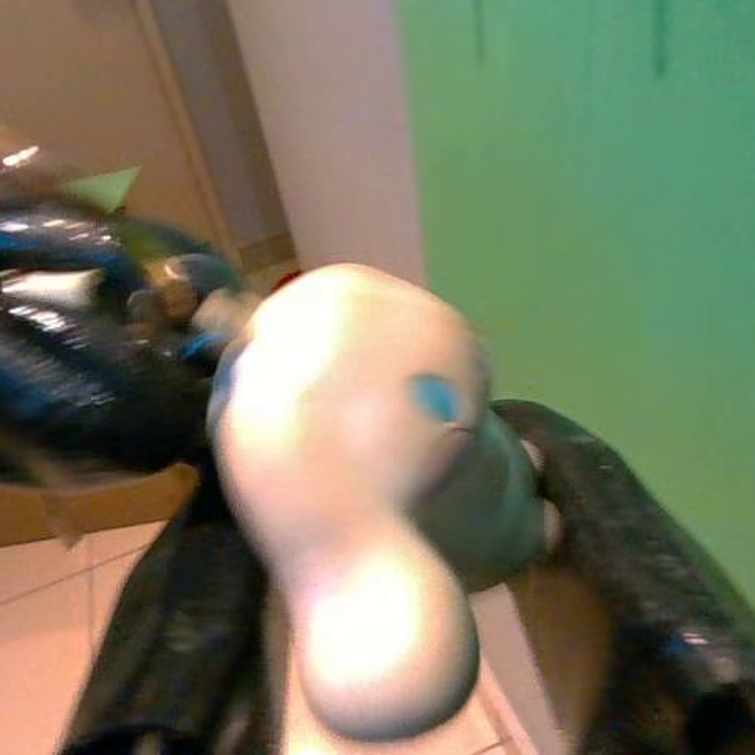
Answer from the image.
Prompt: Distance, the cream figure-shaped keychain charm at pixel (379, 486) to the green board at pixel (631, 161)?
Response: Close to 0.202 metres.

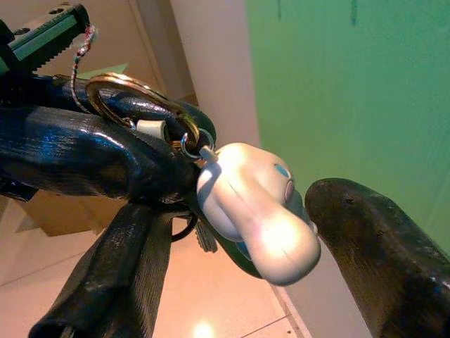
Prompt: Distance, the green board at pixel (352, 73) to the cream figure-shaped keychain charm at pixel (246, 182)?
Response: Close to 0.186 metres.

